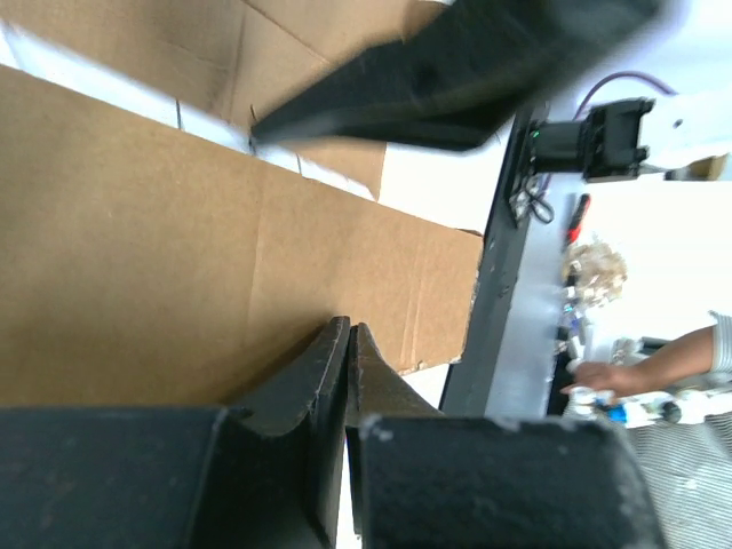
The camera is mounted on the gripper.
What's the sideways correction so the jaws line up with the box at (174, 263)?
Answer: Roughly 39 millimeters to the left.
